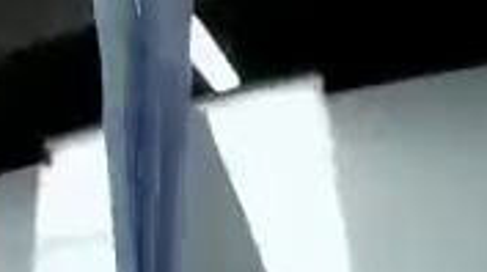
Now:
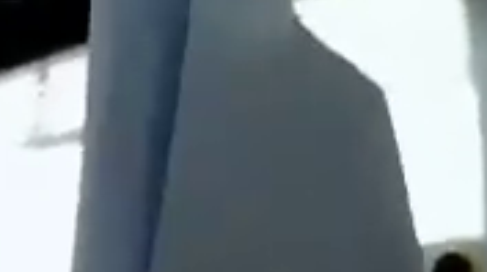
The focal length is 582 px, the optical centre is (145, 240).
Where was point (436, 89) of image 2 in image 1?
[301, 207]
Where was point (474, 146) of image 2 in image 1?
[342, 259]
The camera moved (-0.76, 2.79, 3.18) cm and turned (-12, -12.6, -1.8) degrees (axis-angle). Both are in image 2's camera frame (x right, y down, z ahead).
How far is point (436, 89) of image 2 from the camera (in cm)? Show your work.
In image 1: (301, 207)
Lens distortion: too large to triangulate
Depth by eye ~ 248.8 cm
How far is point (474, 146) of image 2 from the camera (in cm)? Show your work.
In image 1: (342, 259)
Lens distortion: too large to triangulate
Depth by eye ~ 233.7 cm
